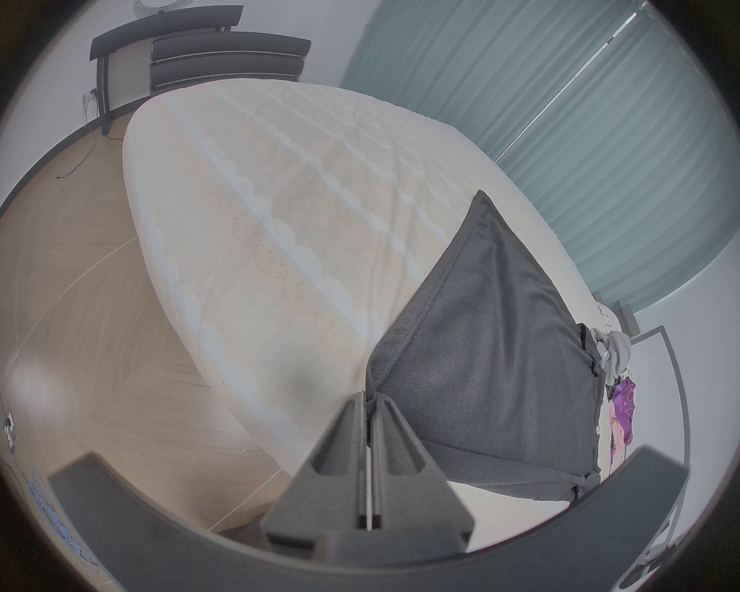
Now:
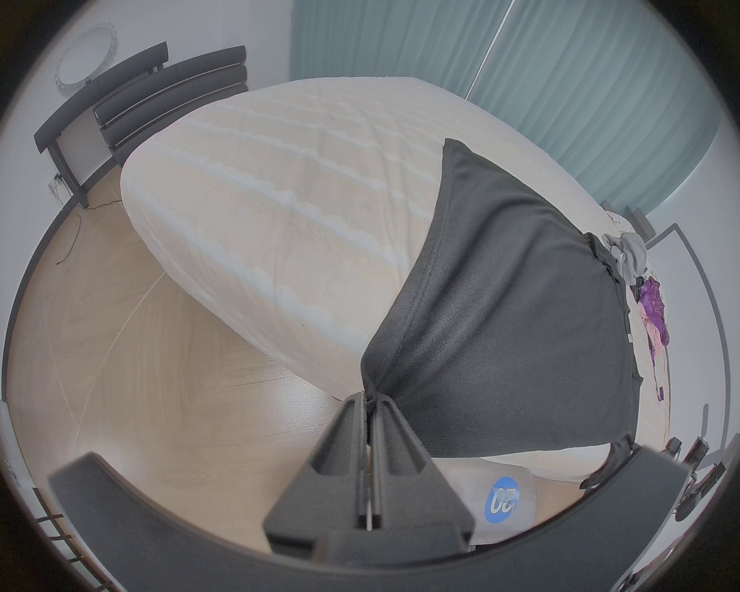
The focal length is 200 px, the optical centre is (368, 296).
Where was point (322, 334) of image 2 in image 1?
[242, 405]
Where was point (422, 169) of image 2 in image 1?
[435, 221]
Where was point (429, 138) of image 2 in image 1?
[451, 189]
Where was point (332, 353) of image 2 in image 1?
[251, 429]
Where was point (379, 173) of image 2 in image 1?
[384, 211]
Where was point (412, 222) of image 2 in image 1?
[405, 285]
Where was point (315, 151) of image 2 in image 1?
[322, 162]
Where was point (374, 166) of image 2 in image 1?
[382, 202]
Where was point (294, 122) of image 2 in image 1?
[315, 124]
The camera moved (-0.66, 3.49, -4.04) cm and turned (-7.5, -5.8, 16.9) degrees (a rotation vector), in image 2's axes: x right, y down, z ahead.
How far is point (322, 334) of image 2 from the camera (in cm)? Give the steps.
Same point in image 1: (242, 405)
Lens distortion: too large to triangulate
Estimated depth ≈ 14.4 cm
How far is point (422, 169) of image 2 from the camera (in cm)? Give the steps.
Same point in image 1: (435, 221)
Lens distortion: too large to triangulate
Estimated depth ≈ 24.1 cm
